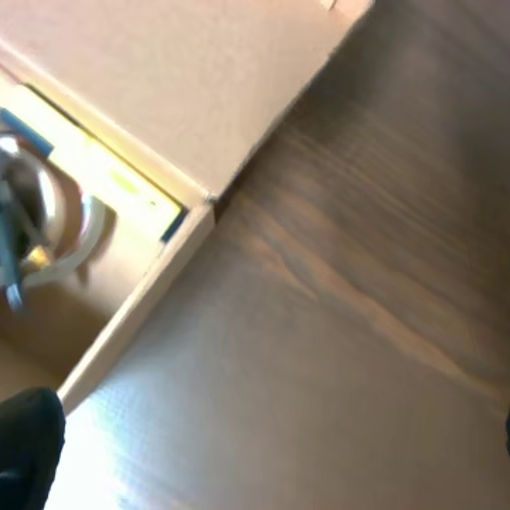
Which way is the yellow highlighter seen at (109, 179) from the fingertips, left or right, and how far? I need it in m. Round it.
About 0.09 m left.

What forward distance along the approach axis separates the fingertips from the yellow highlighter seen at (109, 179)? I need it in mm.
168 mm ahead.

